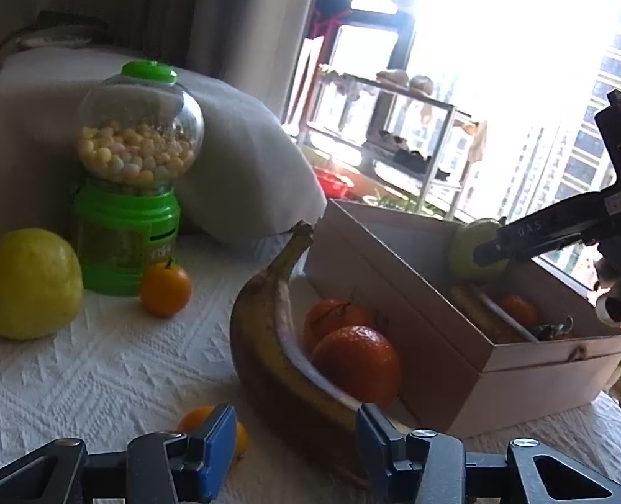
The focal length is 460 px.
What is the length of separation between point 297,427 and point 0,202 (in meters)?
0.265

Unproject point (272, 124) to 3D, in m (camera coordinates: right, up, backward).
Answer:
(-0.030, 0.107, -0.376)

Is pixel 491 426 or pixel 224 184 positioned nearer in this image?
pixel 491 426

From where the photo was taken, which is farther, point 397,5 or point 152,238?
point 397,5

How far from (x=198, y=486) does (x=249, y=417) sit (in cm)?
13.5

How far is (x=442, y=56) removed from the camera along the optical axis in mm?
2421

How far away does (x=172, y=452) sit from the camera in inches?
3.60

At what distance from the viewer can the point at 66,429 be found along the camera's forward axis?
175 millimetres

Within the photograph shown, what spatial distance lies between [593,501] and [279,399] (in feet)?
0.509

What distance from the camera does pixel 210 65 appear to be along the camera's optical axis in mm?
546

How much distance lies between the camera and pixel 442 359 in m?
0.242

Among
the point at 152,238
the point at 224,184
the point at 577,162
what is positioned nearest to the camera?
the point at 152,238

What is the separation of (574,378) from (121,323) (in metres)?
0.304

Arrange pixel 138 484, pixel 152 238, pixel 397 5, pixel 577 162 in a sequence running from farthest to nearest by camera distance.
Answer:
1. pixel 397 5
2. pixel 577 162
3. pixel 152 238
4. pixel 138 484

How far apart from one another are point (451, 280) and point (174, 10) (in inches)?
20.96

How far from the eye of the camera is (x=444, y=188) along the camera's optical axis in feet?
6.916

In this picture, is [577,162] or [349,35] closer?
[577,162]

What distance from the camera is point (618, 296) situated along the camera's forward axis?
0.270 m

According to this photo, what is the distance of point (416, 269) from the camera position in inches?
17.04

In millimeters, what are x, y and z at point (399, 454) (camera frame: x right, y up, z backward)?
(21, -46, -97)

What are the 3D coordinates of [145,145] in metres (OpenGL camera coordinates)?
(-0.102, 0.068, -0.273)

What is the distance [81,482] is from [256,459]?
133mm

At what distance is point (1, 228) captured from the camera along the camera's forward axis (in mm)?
293
